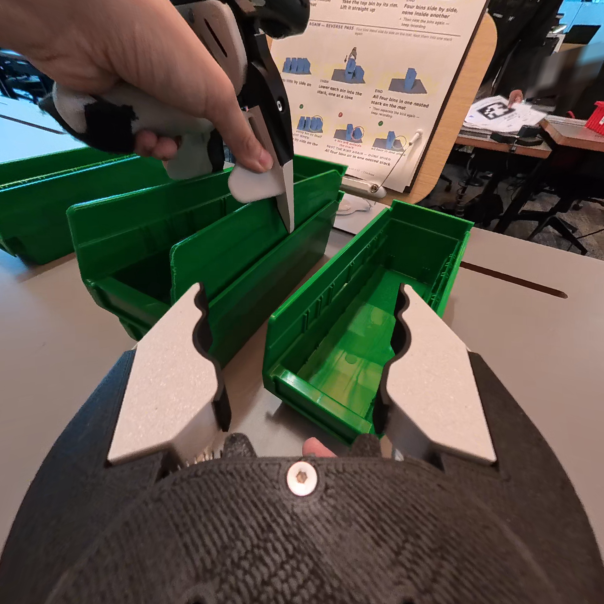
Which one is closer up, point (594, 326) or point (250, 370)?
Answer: Point (250, 370)
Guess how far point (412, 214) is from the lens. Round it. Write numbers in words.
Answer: Thirty-five centimetres
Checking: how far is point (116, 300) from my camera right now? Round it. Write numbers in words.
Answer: Twenty centimetres
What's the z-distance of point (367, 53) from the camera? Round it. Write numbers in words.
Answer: Thirty-six centimetres
